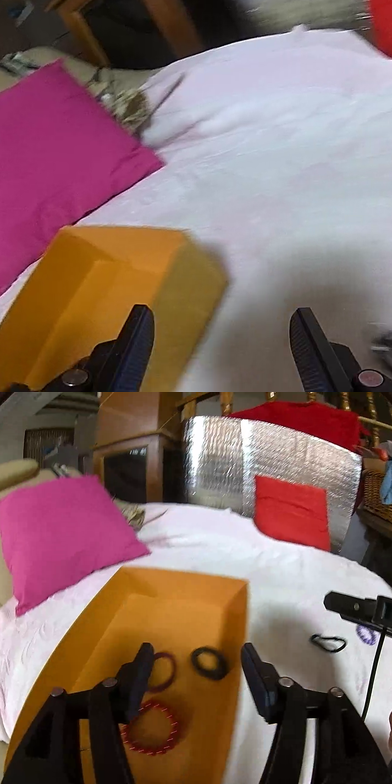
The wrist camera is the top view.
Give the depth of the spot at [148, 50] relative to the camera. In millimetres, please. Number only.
948
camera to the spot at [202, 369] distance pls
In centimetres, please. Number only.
22.1
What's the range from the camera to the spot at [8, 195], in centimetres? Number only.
49.7
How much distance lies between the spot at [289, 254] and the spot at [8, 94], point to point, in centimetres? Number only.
61.5
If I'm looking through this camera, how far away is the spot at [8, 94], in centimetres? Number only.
58.8
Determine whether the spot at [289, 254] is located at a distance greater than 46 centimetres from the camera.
No.
